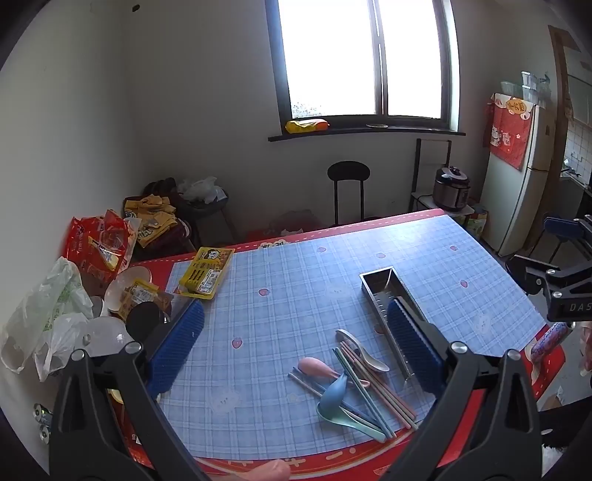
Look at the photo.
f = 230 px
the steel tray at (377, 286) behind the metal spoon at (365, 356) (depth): 15.7 cm.
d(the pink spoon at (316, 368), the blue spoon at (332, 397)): 7.4 cm.
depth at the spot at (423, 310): 46.9 cm.
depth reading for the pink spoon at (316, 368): 38.5 cm.
